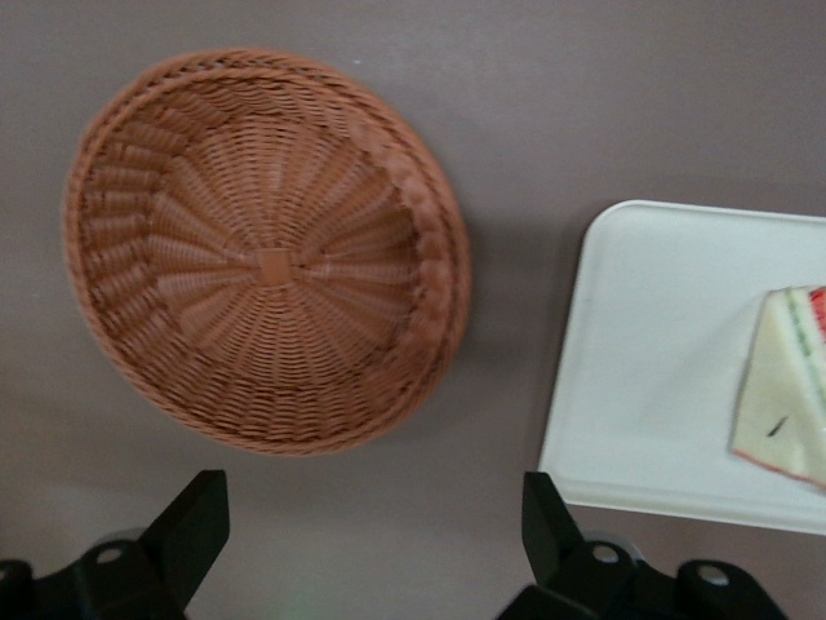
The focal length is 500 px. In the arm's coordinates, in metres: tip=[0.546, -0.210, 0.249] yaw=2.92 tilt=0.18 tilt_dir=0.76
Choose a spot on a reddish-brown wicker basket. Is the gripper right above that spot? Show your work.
Reddish-brown wicker basket: at (267, 255)
Spot straight below the gripper: (427, 297)
Gap right in the image ≈ -0.126 m
Gap up in the image ≈ 0.026 m
Image right, in the arm's axes = (cos(yaw), sin(yaw)) = (cos(2.92), sin(2.92)) = (-0.976, 0.220)
Image up, in the arm's axes = (-sin(yaw), cos(yaw)) = (-0.220, -0.976)
Move = gap right * image right + gap up * image up = -0.126 * (-0.976, 0.220) + 0.026 * (-0.220, -0.976) = (0.117, -0.053) m
Target = tip + move = (0.546, -0.210) + (0.117, -0.053) = (0.663, -0.263) m
Distance to move = sqrt(0.117^2 + (-0.053)^2) = 0.128 m
Lined up (within 0.02 m)? 0.128 >= 0.02, so no
